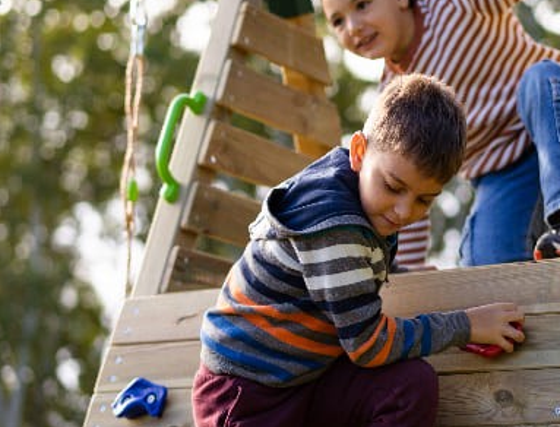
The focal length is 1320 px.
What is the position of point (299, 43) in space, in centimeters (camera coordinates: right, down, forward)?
(7, -61, 473)

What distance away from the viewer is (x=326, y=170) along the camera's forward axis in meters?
2.97

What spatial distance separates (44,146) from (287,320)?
69.6 ft

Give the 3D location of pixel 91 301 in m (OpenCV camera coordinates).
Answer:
(-3.62, 1.70, 25.65)

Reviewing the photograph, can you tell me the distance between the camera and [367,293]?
284 cm

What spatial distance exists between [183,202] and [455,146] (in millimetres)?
1510

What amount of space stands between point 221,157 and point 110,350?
0.78 metres

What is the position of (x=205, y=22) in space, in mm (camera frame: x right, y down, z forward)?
(-1104, -2830, 19737)

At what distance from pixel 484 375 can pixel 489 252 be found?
110 cm

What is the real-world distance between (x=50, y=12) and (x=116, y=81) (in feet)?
5.21

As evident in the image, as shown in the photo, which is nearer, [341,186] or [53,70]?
[341,186]

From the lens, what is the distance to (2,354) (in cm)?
2282

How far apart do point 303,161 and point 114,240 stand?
20.8 meters

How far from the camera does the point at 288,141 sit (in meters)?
17.6

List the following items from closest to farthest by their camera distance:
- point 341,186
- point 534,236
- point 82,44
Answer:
1. point 341,186
2. point 534,236
3. point 82,44

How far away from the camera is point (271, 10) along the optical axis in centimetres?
472

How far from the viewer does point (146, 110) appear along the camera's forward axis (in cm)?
2095

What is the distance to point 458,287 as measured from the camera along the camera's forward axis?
124 inches

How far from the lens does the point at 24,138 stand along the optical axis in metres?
23.8

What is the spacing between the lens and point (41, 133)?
23499 millimetres

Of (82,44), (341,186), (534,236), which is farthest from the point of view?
(82,44)

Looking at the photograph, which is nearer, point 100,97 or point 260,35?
point 260,35

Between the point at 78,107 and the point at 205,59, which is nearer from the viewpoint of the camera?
the point at 205,59
